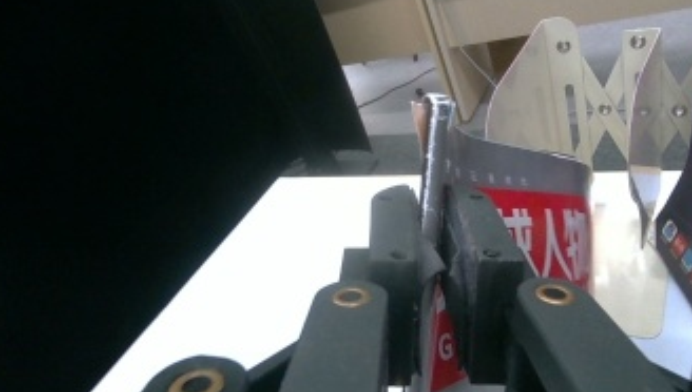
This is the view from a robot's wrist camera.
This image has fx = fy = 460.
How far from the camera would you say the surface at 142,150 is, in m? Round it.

About 1.3 metres.

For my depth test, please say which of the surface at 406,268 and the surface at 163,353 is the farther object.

The surface at 163,353.

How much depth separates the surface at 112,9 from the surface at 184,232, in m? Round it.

About 0.2 metres.

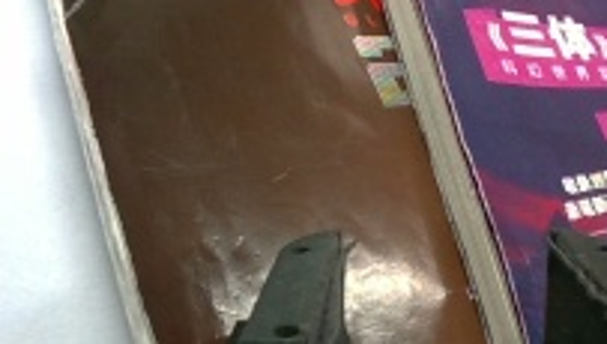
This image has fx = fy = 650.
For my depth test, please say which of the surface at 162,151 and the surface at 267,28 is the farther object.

The surface at 267,28.

